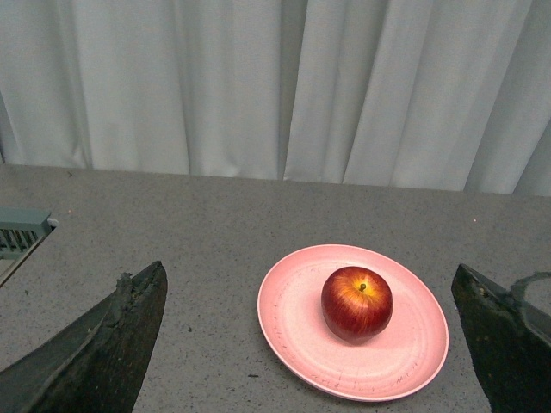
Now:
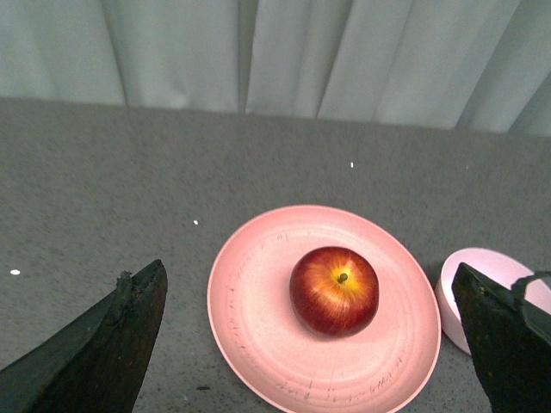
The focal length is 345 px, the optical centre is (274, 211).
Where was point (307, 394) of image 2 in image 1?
[337, 384]
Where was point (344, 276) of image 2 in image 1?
[363, 286]
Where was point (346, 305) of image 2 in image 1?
[365, 306]
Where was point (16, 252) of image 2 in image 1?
[113, 274]
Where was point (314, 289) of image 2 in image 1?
[340, 294]
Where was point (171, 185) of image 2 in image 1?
[226, 231]
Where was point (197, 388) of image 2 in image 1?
[248, 375]
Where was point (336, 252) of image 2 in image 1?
[357, 269]
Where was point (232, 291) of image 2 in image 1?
[276, 306]
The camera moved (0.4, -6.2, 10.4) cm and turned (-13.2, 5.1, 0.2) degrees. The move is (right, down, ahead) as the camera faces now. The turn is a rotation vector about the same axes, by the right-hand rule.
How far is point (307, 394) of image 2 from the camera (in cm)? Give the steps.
In image 1: (337, 384)
Lens distortion: small
Without the rotation = (337, 384) rotated by (13.2, -5.1, -0.2) degrees = (302, 292)
Disparity in y = 292 - 394 = -102 px
Pixels from centre = 292 - 211 = 81 px
Depth = (focal length * move down - pixels from centre * move ahead) / disparity = (345 * (-6.2) - 81 * 10.4) / (-102) = (-2139 - 842.4) / (-102) = -2981.4 / (-102) = 29.2 cm
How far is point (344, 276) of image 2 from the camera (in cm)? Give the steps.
In image 1: (363, 286)
Lens distortion: small
Without the rotation = (363, 286) rotated by (13.2, -5.1, -0.2) degrees = (329, 204)
Disparity in y = 204 - 276 = -72 px
Pixels from centre = 204 - 211 = -7 px
Depth = (focal length * move down - pixels from centre * move ahead) / disparity = (345 * (-6.2) - (-7) * 10.4) / (-72) = (-2139 - (-72.8)) / (-72) = -2066.2 / (-72) = 28.7 cm
